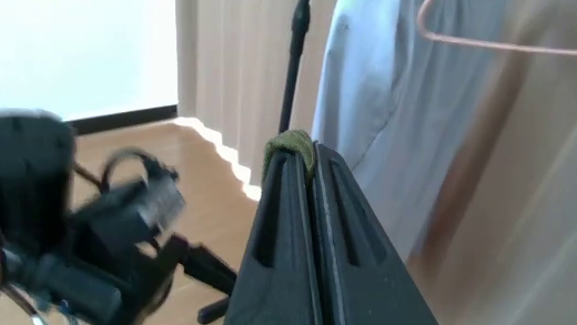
Q: distance between the point at x=514, y=205 and the point at x=471, y=176? Measure in centimeters. Tell me briefly. 8.6 cm or so.
Where along the depth axis is the point at x=514, y=260, counting from the camera? Measure in centimeters. Tell me briefly. 66.5 cm, roughly.
The point at x=211, y=324 is how far from the camera? Measure in centimeters. Tell me briefly. Estimated at 95.4 cm.
